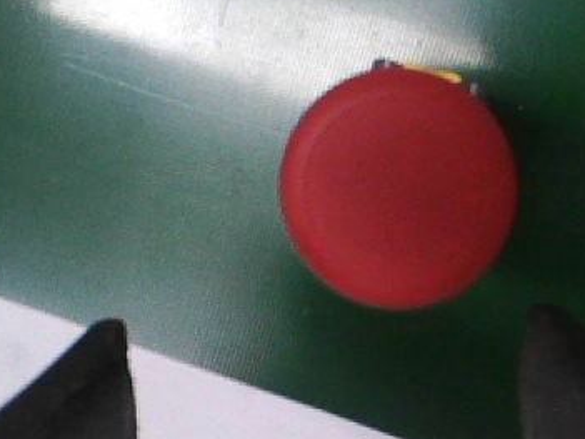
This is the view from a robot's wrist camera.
the red button lateral offset from jaws ... Right by 1 centimetre.
the red button forward separation from fingertips along the gripper's pointing direction ... 3 centimetres.
gripper-frame up/down to the red button ... Up by 2 centimetres.
